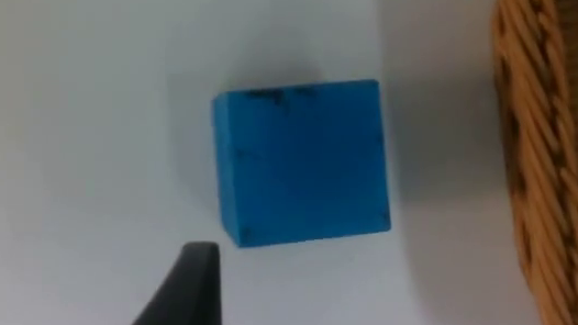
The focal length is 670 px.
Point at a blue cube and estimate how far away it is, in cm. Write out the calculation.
Pixel: (302, 170)
Opposite edges: (293, 86), (307, 240)
Size in pixels = √((307 - 293)² + (240 - 86)²) = 155 px
Actual size ≈ 4.9 cm
Depth = focal length · actual size / size in pixels = 670 · 4.9 / 155 = 21.2 cm
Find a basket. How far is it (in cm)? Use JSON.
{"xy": [538, 27], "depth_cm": 20.8}
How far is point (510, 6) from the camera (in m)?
0.213
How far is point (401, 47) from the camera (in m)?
0.269
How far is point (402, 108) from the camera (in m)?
0.268
